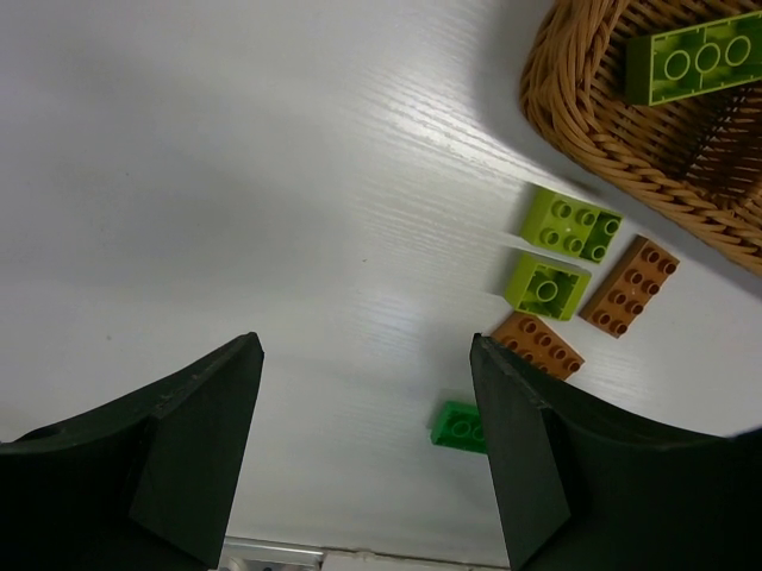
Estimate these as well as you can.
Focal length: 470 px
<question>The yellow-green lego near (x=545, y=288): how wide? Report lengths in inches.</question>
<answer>1.7 in.</answer>
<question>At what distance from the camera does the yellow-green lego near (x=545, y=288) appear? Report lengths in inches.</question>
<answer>11.0 in.</answer>
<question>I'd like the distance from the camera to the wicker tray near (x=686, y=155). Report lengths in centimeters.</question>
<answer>26.8 cm.</answer>
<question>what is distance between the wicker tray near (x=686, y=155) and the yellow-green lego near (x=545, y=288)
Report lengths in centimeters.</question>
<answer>11.1 cm.</answer>
